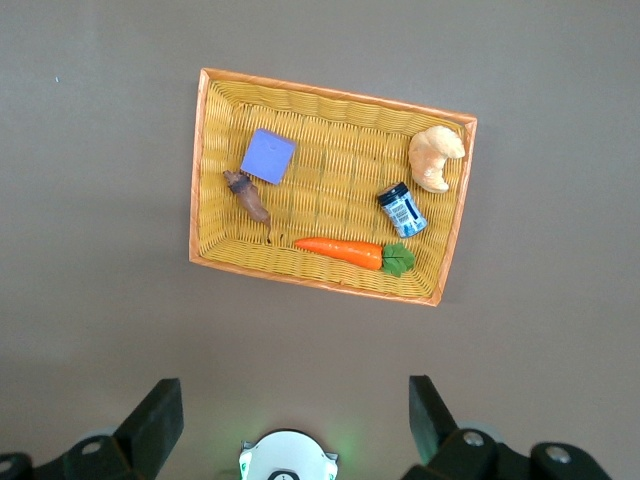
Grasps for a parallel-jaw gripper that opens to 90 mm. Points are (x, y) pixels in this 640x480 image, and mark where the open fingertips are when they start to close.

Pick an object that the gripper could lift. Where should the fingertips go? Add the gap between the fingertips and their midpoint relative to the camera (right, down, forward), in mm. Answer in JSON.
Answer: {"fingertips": [[225, 169], [282, 190]], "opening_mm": 90, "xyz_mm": [-102, -92, 578]}

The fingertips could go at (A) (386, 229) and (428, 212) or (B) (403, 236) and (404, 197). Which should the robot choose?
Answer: A

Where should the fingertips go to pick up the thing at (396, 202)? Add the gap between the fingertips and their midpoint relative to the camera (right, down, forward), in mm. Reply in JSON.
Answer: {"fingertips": [[382, 219], [418, 198]], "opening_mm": 64, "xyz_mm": [122, -51, 606]}

